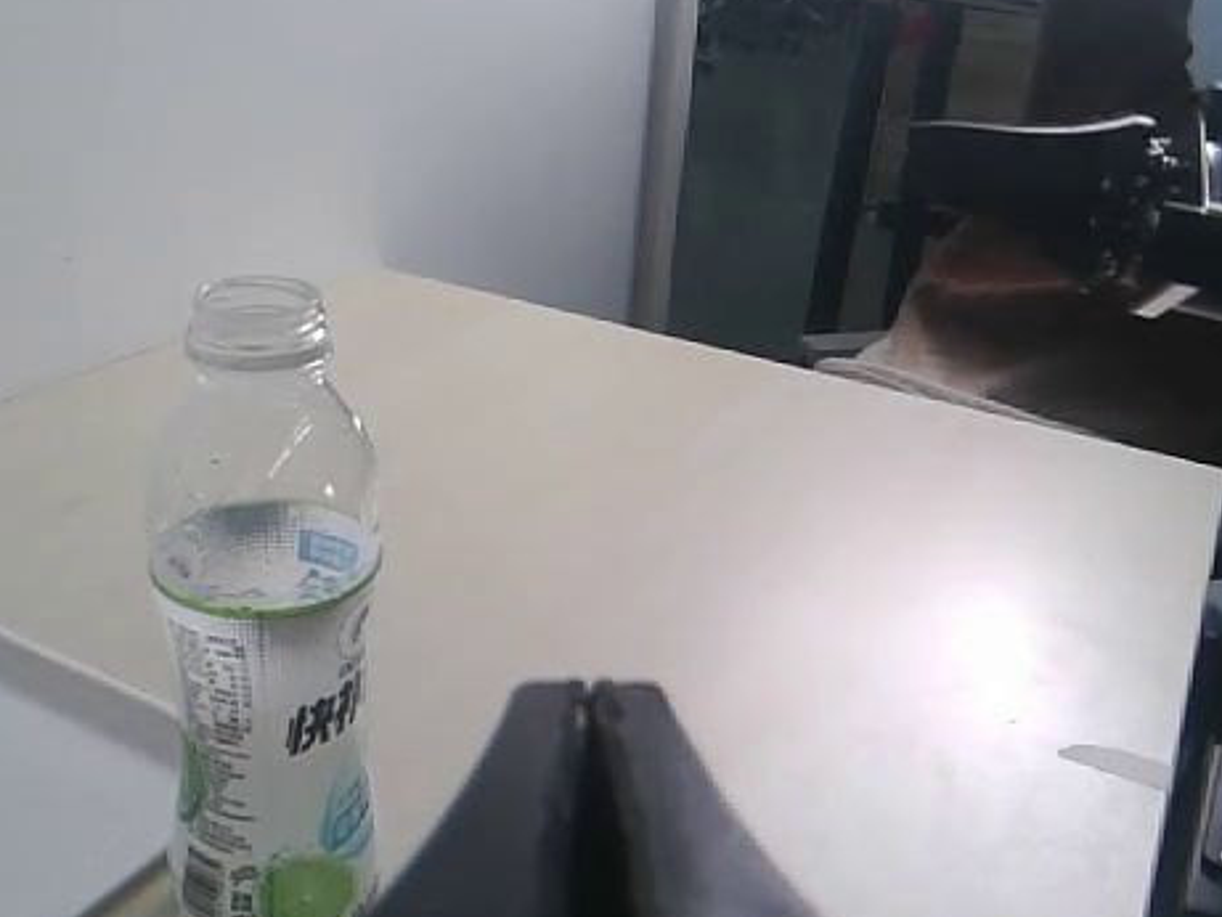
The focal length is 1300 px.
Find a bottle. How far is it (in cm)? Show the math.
Pixel: (269, 621)
Edges: (165, 622), (367, 622)
Size in the image = 367 - 165 = 202 px
True size ≈ 5.8 cm
Distance from the camera = focal length × true size / size in the image = 1300 × 5.8 / 202 = 37.3 cm
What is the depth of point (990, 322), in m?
1.390
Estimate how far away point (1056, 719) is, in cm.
60.8
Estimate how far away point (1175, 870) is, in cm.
50.4
